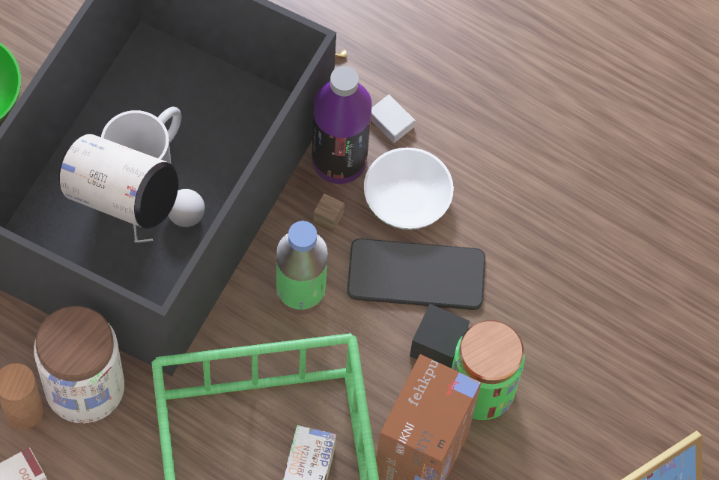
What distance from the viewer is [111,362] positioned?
214.3 cm

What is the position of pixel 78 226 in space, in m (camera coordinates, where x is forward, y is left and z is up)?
(2.333, 0.317, 0.016)

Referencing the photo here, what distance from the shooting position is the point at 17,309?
2291 millimetres

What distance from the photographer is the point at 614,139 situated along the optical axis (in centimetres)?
240.9

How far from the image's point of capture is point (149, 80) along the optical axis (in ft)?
7.923

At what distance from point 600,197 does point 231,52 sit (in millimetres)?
457

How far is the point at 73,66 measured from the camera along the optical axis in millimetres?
2298

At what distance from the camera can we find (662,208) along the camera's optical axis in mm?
2374

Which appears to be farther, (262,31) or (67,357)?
(262,31)

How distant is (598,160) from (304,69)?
0.357m

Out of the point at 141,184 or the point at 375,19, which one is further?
the point at 375,19

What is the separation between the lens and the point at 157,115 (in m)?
2.396

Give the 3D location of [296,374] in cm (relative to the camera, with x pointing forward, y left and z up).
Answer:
(226.1, 6.9, -14.7)

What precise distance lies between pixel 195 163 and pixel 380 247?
23.5cm

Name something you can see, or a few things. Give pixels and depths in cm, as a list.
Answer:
- bottle (341, 127): 224.9 cm
- box (427, 424): 208.2 cm

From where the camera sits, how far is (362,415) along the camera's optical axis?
2136 mm

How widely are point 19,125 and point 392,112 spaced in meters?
0.438
